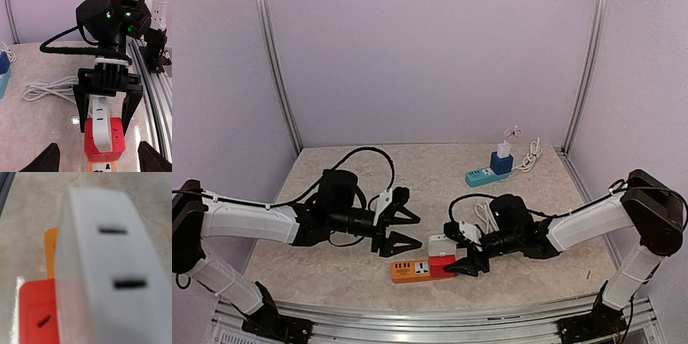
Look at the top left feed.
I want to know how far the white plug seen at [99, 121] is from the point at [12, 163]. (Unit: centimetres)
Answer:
Roughly 24.4 centimetres.
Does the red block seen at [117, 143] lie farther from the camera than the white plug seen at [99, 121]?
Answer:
Yes.
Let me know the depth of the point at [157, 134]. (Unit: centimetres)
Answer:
Roughly 27.2 centimetres.
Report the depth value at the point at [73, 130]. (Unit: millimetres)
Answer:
Roughly 278 millimetres.
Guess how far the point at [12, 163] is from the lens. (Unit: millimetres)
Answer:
Roughly 214 millimetres.
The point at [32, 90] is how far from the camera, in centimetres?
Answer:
Roughly 34.2 centimetres.
